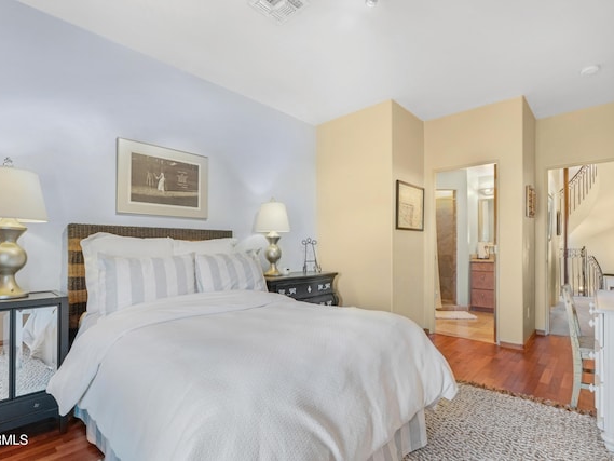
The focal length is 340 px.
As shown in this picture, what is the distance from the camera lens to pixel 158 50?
108 inches

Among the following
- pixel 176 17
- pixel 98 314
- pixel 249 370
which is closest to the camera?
pixel 249 370

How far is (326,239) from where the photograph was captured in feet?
14.3

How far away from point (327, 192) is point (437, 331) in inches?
90.7

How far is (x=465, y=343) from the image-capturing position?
392cm

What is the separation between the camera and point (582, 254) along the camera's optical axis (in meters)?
7.76

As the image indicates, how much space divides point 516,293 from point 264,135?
328 cm

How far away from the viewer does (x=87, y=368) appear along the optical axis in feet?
5.20

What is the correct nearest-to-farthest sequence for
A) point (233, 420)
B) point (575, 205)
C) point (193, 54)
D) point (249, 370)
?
point (233, 420) → point (249, 370) → point (193, 54) → point (575, 205)

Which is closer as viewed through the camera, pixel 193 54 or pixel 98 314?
pixel 98 314

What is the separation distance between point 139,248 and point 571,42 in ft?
11.9

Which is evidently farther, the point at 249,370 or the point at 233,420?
the point at 249,370

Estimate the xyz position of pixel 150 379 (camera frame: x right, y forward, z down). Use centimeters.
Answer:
(-57, 120, 54)

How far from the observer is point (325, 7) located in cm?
227

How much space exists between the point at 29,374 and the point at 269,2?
8.86 feet

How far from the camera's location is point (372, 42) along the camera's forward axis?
268 cm

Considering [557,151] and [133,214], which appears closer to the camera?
[133,214]

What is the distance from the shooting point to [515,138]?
381 cm

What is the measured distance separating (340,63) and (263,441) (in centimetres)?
294

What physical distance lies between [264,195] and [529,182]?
3112 mm

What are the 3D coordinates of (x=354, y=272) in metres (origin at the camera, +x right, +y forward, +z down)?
(0.57, 4.08, 0.50)

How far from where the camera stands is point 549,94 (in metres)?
3.65

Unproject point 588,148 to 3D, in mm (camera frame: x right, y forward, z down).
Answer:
(3260, 4035, -952)
